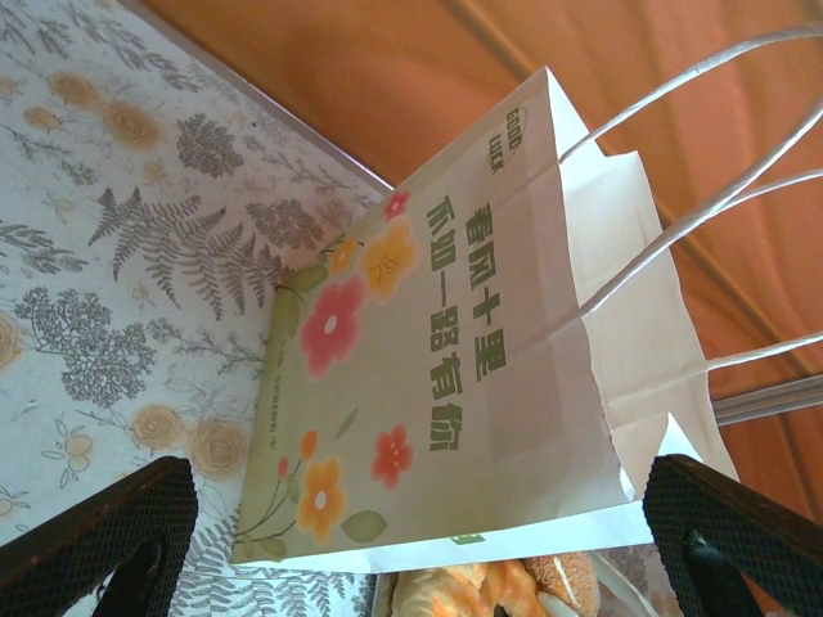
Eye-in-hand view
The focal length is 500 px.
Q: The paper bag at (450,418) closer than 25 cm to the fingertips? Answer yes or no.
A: yes
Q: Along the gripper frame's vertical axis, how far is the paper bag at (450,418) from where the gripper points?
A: down: 6.3 cm
